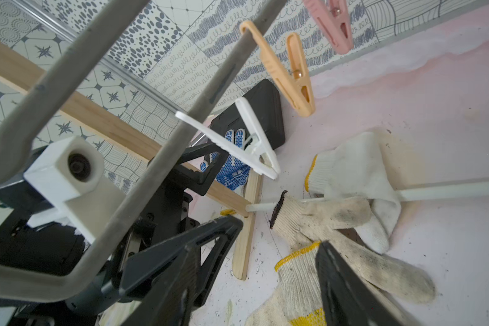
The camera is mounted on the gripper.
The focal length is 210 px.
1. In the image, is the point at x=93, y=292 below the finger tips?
Yes.
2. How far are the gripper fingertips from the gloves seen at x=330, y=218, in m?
Something like 0.215 m.
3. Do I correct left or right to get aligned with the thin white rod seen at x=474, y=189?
Right.
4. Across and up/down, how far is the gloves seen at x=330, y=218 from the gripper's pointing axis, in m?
In the gripper's own frame, pointing the fingers straight at the gloves seen at x=330, y=218 calls for a shift of 0.100 m to the right and 0.127 m down.
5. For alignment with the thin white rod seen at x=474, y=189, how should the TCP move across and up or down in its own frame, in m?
It's 0.235 m to the right and 0.059 m down in the gripper's frame.
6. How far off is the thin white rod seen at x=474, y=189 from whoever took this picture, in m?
Roughly 0.222 m.
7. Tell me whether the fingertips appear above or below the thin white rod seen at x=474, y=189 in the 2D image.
In the 2D image, the fingertips are below the thin white rod seen at x=474, y=189.
